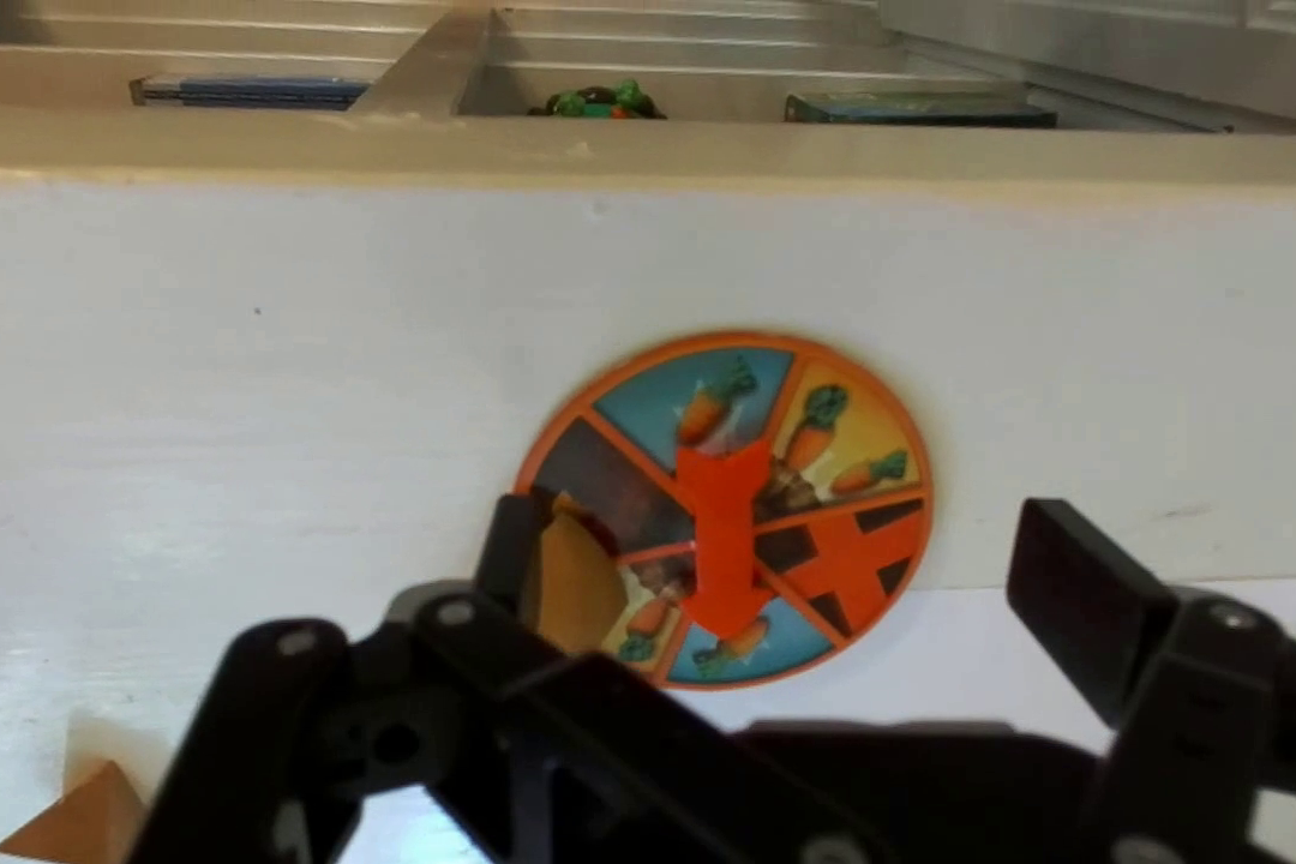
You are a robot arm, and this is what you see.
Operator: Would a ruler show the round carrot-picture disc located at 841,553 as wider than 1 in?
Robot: yes
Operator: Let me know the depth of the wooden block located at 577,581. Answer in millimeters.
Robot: Maybe 190 mm.
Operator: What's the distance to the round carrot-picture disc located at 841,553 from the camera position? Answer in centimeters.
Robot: I'd estimate 20.8 cm.
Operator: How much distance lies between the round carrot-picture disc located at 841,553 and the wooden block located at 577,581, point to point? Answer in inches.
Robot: ~2.5 in
